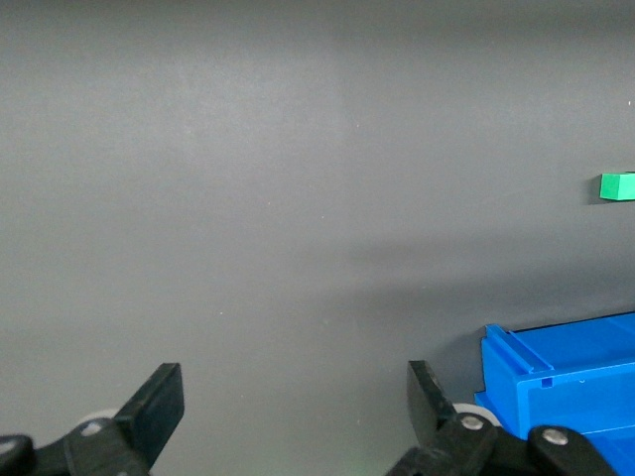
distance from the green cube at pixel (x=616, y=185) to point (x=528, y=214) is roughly 117 mm
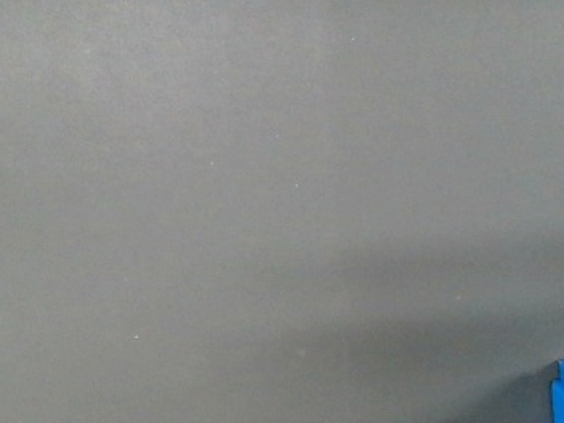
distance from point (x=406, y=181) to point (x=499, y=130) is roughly 93 mm
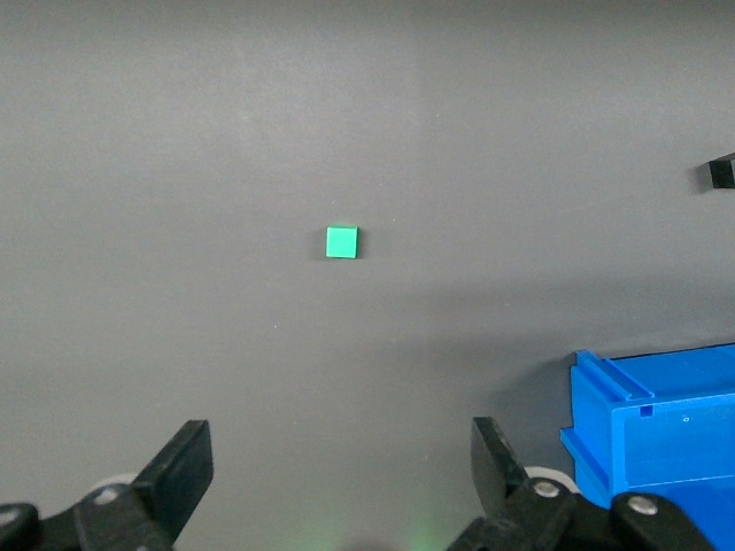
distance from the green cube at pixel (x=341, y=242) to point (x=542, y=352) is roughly 310 mm
